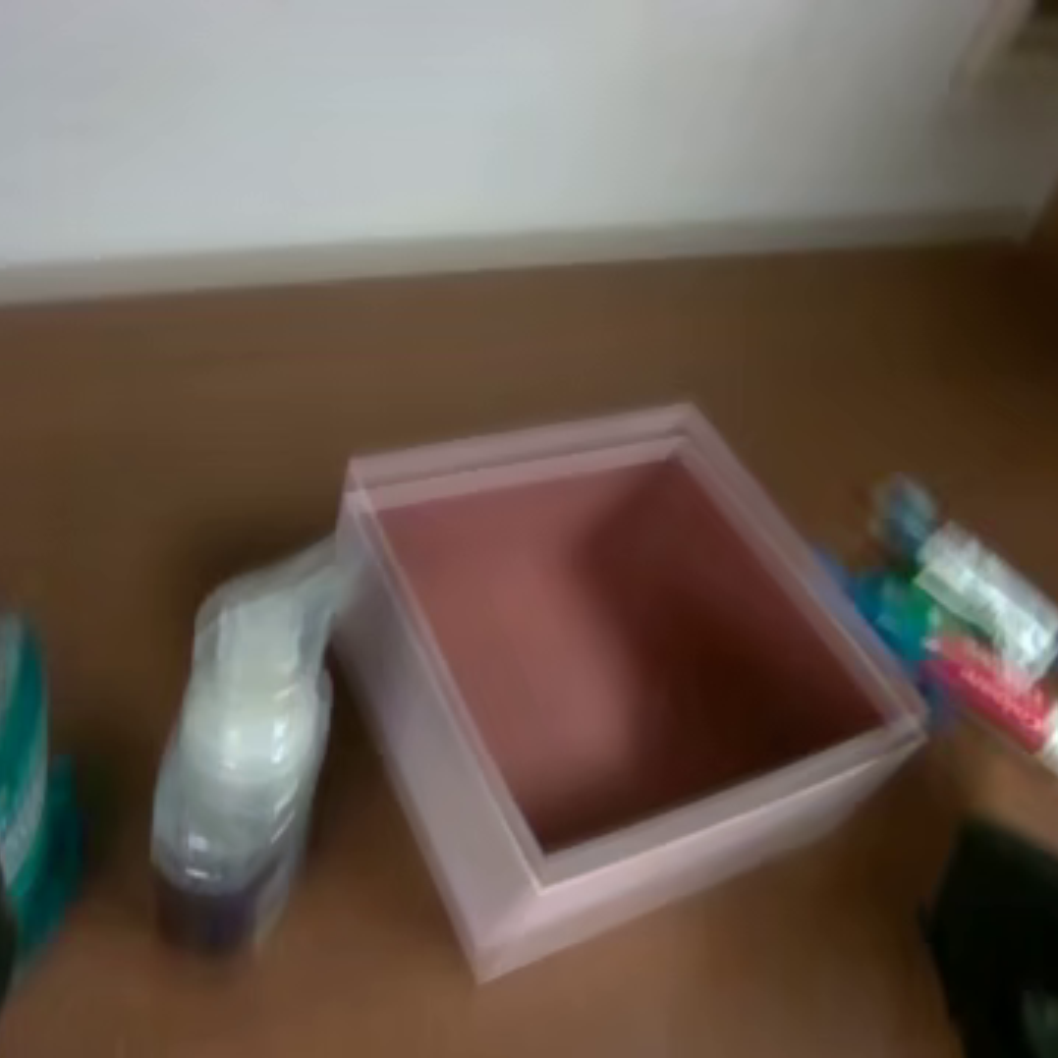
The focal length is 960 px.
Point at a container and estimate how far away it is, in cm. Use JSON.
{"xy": [643, 708], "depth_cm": 47.8}
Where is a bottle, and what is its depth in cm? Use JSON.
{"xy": [237, 776], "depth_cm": 27.5}
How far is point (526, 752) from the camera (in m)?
0.447
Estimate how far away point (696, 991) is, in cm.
39.3
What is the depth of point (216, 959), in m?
0.361
